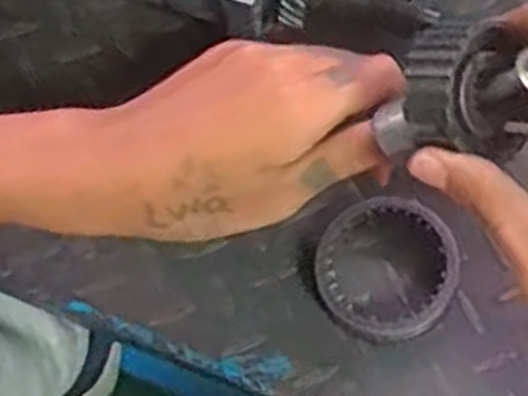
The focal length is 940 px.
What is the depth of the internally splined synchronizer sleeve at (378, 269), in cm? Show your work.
Opposite edges: (313, 269), (460, 269)
Real size ≈ 7.4 cm
Size in pixels = 460 − 313 = 147 px
Depth = focal length × real size / size in pixels = 940 × 7.4 / 147 = 47.3 cm
